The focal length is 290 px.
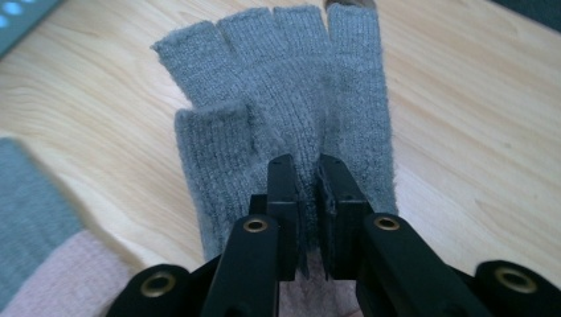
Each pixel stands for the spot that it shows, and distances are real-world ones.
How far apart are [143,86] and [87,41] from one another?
0.234 ft

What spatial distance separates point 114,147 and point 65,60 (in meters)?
0.10

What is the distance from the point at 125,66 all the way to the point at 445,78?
0.897 feet

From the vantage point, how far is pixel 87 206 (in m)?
0.21

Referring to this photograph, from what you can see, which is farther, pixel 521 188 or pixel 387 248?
pixel 521 188

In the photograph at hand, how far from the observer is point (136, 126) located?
0.744ft

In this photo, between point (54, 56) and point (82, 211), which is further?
point (54, 56)

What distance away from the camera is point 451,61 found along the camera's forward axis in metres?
0.25

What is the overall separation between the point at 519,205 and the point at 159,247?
264 millimetres

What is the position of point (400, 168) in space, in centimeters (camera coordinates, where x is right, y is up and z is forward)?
(9.2, -0.8, 22.0)

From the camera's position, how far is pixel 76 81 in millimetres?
238

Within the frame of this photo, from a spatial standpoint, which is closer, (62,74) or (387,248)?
(387,248)

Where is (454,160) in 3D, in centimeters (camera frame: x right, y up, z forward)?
(13.6, -0.2, 22.2)

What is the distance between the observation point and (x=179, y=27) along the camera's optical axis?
0.26 metres

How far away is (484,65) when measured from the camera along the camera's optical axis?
24.9 centimetres

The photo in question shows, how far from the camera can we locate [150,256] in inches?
7.73

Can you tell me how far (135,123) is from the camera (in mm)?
227

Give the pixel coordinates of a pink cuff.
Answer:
(307, 296)
